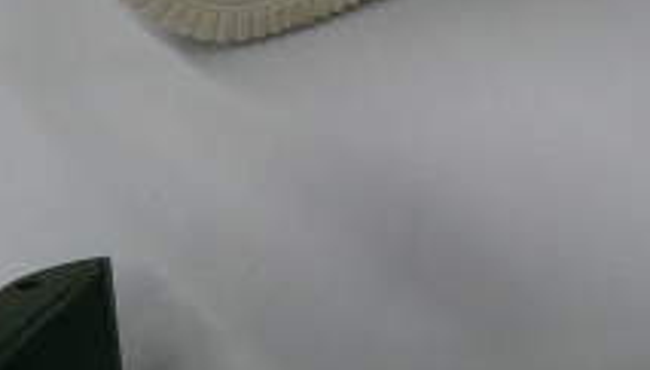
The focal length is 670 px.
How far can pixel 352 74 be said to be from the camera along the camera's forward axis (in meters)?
0.123

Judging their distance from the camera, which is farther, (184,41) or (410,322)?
(184,41)

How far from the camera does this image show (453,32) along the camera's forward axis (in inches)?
4.97

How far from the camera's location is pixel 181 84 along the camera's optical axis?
0.405 ft

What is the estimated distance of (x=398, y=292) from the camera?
101mm

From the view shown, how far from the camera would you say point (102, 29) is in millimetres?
131

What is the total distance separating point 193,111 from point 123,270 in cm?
3.1

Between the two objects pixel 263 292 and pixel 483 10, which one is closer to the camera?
pixel 263 292

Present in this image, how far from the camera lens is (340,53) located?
4.93 inches

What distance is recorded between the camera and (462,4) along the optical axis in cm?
13.0

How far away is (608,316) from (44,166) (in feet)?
0.313

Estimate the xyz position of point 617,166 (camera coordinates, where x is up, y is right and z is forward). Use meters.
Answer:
(0.003, 0.050, 0.110)

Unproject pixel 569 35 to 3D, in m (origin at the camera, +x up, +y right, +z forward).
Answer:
(0.028, 0.046, 0.124)

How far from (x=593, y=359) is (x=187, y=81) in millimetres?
84

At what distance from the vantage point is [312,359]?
0.097m

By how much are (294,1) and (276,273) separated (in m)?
0.048

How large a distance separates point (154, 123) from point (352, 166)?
3.6cm

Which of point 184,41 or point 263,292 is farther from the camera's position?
point 184,41

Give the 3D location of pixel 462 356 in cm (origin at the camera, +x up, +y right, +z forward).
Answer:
(-2.5, 2.0, 9.5)

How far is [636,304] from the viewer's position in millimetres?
98

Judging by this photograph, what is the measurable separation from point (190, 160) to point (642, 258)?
7.6 cm
